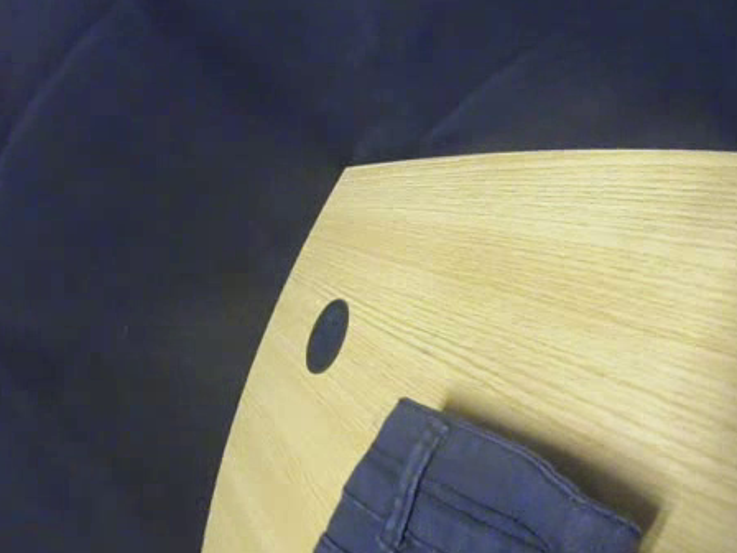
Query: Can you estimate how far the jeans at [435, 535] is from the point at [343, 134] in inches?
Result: 16.5
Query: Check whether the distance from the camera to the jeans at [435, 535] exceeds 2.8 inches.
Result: yes
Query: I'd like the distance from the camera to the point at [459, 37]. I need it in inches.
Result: 17.7
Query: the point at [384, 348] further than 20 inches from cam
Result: no
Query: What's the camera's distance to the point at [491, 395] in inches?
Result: 7.3
